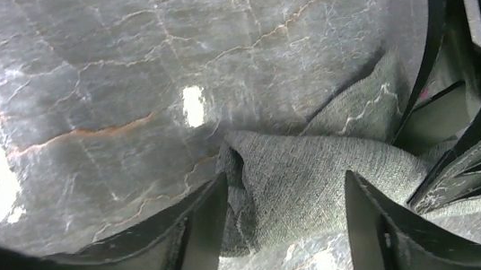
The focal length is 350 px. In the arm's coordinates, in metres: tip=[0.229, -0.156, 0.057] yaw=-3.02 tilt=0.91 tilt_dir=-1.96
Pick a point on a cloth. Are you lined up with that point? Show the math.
Cloth: pixel (285, 178)
Going straight down, the gripper lands at: (251, 168)
Gap right in the picture ≈ 0.016 m
Gap up in the picture ≈ -0.006 m
Picture right, in the arm's axes = (cos(yaw), sin(yaw)) = (cos(-3.02), sin(-3.02)) = (-0.993, -0.121)
Picture up, in the arm's axes = (-sin(yaw), cos(yaw)) = (0.121, -0.993)
Move = gap right · picture right + gap up · picture up = 0.016 · (-0.993, -0.121) + (-0.006) · (0.121, -0.993) = (-0.017, 0.004) m
Goal = tip + move = (0.229, -0.156) + (-0.017, 0.004) = (0.212, -0.152) m
Length of the move = √((-0.017)² + 0.004²) = 0.017 m
Lined up (within 0.02 m)? 0.017 < 0.02, so yes
